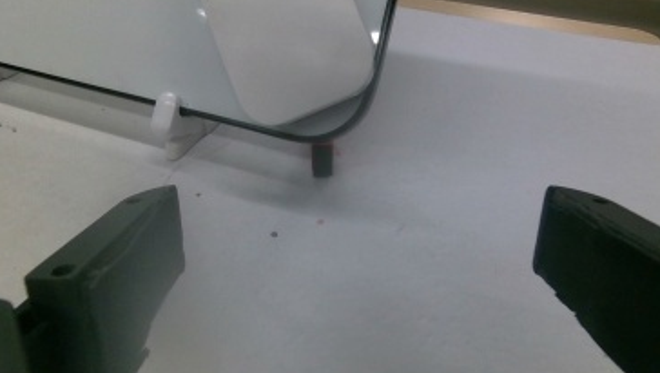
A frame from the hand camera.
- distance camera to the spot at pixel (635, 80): 29 centimetres
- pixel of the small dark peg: (323, 158)
